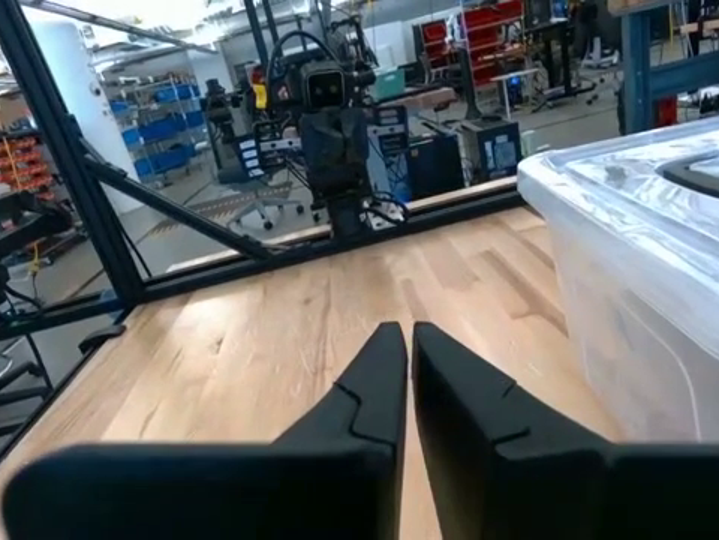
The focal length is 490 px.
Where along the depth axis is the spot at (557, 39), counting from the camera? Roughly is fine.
about 5.3 m
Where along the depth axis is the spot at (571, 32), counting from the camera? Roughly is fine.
about 5.2 m
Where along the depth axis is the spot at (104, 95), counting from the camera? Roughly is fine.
about 4.8 m
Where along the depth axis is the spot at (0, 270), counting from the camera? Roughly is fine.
about 0.8 m
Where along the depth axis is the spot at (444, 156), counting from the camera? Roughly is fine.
about 2.7 m
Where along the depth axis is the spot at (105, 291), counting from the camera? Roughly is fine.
about 0.8 m
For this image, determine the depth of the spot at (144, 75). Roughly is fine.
about 5.0 m
